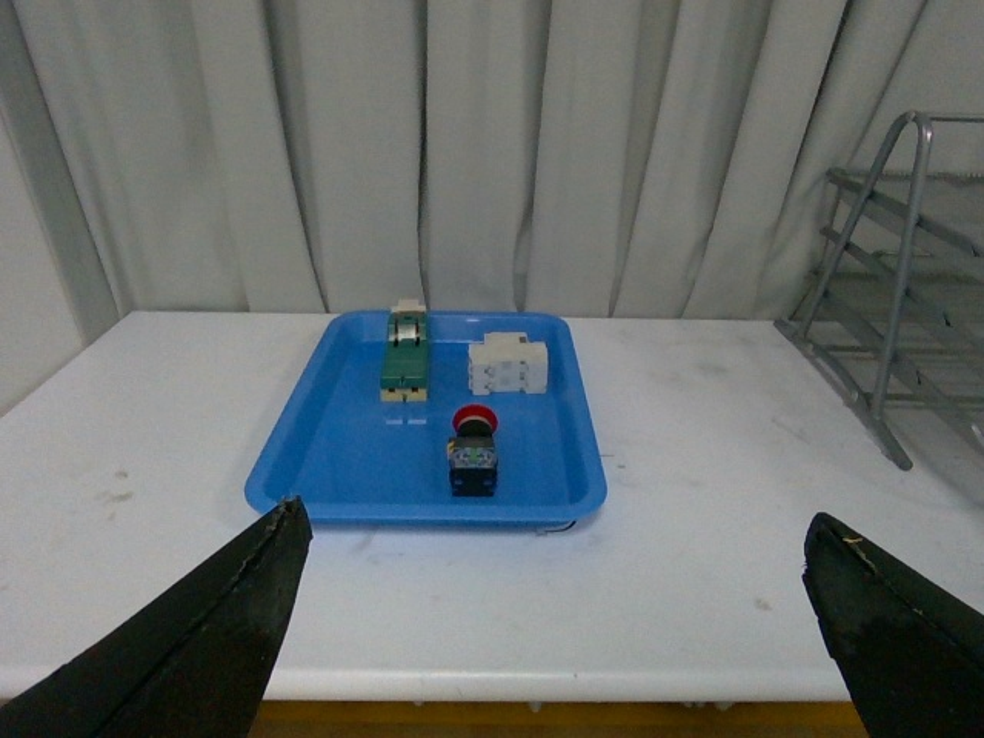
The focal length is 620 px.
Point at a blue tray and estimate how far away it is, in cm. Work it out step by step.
Pixel: (363, 460)
Endpoints: (281, 415), (589, 421)
Apparent size = √((589 − 281)² + (421 − 415)²) = 308 px
Physical size ≈ 26.2 cm
Depth = focal length × physical size ÷ apparent size = 620 × 26.2 ÷ 308 = 52.7 cm
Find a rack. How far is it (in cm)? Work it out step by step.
Pixel: (894, 319)
Endpoints: (879, 151), (879, 442)
Apparent size = 442 − 151 = 291 px
Physical size ≈ 27.2 cm
Depth = focal length × physical size ÷ apparent size = 620 × 27.2 ÷ 291 = 58.0 cm
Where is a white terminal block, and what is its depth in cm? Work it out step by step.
Pixel: (508, 362)
Endpoints: (469, 363), (548, 363)
Apparent size = 548 − 469 = 79 px
Physical size ≈ 7.6 cm
Depth = focal length × physical size ÷ apparent size = 620 × 7.6 ÷ 79 = 59.6 cm
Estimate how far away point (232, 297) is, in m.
0.760
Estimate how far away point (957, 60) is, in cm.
59.4
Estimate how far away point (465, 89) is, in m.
0.603
